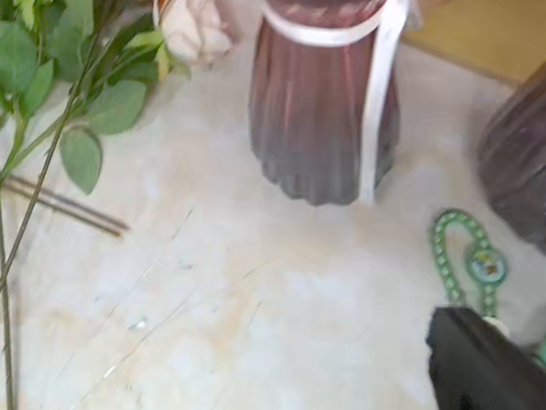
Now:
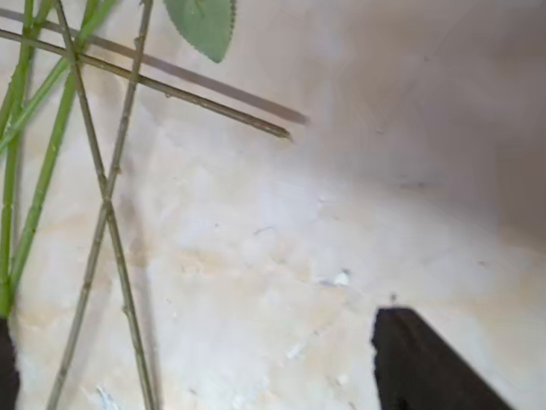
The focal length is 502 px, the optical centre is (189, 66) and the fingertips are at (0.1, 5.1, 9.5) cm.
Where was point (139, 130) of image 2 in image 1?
[31, 235]
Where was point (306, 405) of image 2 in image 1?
[111, 406]
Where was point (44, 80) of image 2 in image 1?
out of view
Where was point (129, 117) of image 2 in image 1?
[26, 226]
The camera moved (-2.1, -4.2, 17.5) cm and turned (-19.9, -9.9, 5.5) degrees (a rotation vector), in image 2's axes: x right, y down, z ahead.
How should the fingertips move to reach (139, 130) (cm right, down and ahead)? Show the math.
In image 1: (31, 235)
Lens distortion: small, but non-square pixels can throw off triangulation
Depth by eye ≈ 25.3 cm
Right of the camera ≈ -2.5 cm
Down from the camera ≈ 3.0 cm
From the fingertips = (right, down, depth) - fingertips = (-2.5, 3.0, 25.3) - (0.1, 5.1, 9.5) = (-2.6, -2.1, 15.8) cm
Is that point where the fingertips would close? no
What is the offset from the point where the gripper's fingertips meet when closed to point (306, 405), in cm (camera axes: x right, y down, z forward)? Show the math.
In image 1: (111, 406)
Lens distortion: small
Without the rotation = (111, 406) rotated by (19.9, 9.9, -5.5) degrees = (224, 193)
Shift in y = 193 - 405 = -212 px
Pixels from centre = 193 - 66 = 127 px
Depth = (focal length * move down - pixels from centre * move ahead) / shift = (502 * (-4.2) - 127 * 17.5) / (-212) = (-2108.4 - 2222.5) / (-212) = -4330.9 / (-212) = 20.4 cm
Right of the camera ≈ 4.7 cm
Down from the camera ≈ 12.9 cm
From the fingertips = (right, down, depth) - fingertips = (4.7, 12.9, 20.4) - (0.1, 5.1, 9.5) = (4.6, 7.8, 10.9) cm
Is that point where the fingertips would close? no
